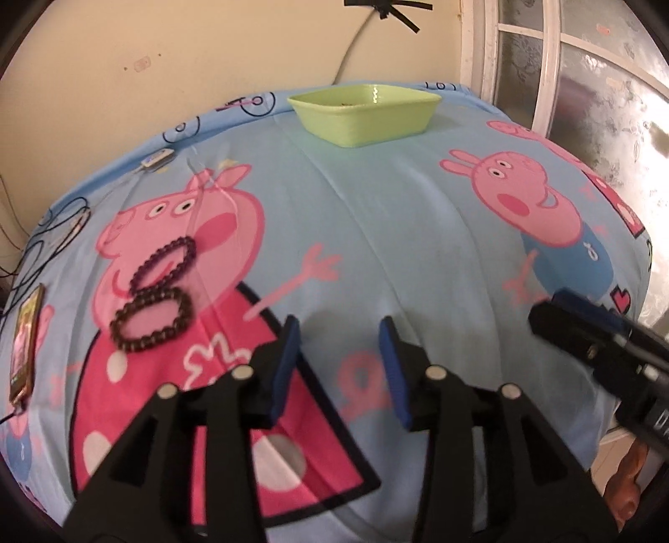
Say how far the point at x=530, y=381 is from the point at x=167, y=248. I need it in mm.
267 mm.
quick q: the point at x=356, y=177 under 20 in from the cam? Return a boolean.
True
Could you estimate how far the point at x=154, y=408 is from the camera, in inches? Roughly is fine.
2 in.
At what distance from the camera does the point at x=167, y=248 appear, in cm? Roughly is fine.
18 cm.
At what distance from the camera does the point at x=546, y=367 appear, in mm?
101 mm.
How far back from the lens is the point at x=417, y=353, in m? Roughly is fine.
0.09 m.
